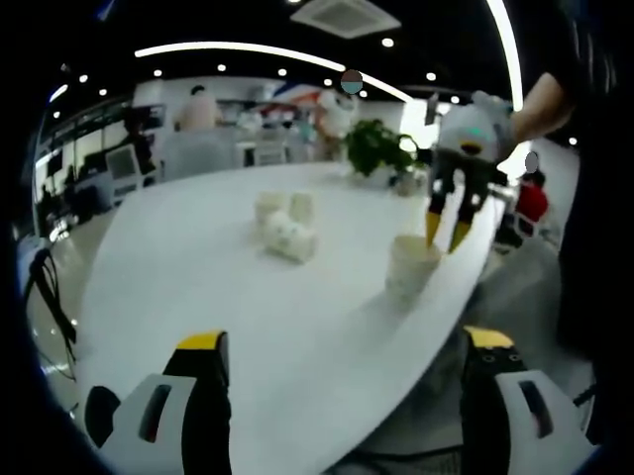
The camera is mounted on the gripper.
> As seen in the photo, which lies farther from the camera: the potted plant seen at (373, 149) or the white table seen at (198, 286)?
The potted plant is more distant.
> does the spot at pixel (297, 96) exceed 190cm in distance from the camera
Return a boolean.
True
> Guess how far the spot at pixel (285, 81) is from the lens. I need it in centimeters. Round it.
420cm from the camera.
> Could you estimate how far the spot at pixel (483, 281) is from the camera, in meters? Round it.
That's 0.36m.
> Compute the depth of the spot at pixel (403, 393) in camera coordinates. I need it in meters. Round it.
That's 0.18m.
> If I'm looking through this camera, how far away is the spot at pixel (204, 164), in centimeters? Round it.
Roughly 93cm.
